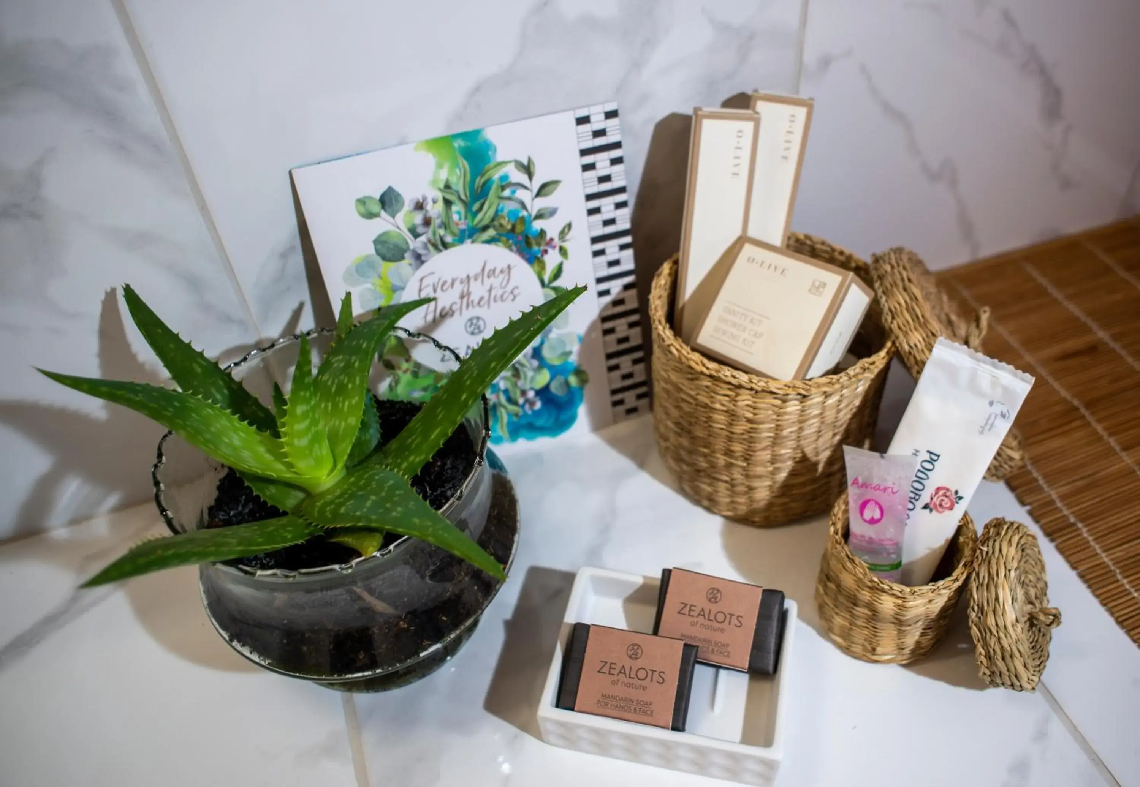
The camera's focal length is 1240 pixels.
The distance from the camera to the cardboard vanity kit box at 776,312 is 600 mm.
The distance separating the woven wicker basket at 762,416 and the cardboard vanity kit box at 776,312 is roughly 52 mm.
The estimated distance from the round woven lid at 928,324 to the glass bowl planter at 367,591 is 291 mm.
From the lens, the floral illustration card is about 646 mm away.
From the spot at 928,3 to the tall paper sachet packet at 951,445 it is 238 mm.
